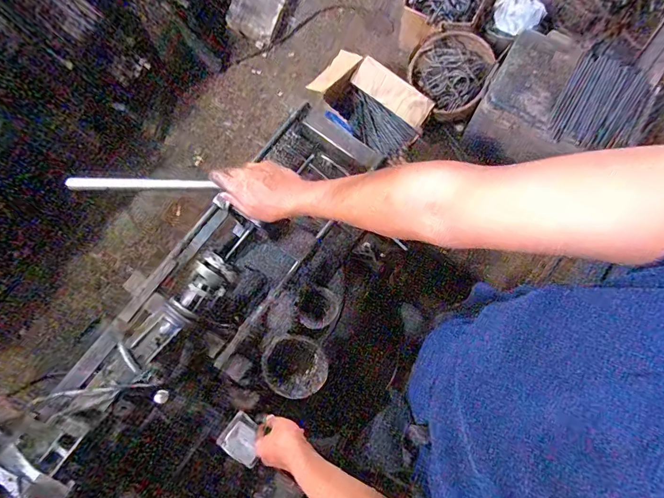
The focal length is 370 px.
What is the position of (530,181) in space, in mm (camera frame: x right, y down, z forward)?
(161, -54, 290)

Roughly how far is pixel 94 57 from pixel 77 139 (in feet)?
0.89

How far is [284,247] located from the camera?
2.419 ft

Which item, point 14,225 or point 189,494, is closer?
point 189,494

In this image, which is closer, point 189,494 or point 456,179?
point 456,179

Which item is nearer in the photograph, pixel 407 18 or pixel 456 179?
pixel 456 179

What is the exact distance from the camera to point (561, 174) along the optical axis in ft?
0.90

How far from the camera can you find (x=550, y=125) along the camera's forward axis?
3.797 feet

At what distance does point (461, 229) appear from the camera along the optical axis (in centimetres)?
33.8

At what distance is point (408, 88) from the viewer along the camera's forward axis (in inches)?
53.27

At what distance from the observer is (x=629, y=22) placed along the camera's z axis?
1623 mm

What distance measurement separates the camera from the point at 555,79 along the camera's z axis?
3.854ft

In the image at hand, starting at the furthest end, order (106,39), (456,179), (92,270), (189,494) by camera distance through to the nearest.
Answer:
(92,270)
(106,39)
(189,494)
(456,179)

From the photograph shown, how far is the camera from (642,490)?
24.3cm

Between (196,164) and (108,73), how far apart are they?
38.9 cm

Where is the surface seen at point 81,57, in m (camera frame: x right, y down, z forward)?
(-0.788, -0.609, 1.264)

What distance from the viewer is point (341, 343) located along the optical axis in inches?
29.72

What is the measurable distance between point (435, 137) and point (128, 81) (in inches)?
44.57

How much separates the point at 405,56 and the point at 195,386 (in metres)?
1.43

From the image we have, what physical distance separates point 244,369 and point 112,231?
1002 millimetres

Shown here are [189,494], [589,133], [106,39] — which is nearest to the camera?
[189,494]

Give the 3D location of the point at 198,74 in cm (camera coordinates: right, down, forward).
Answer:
(-51.1, -67.8, 150.6)

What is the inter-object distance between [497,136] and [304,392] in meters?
1.09
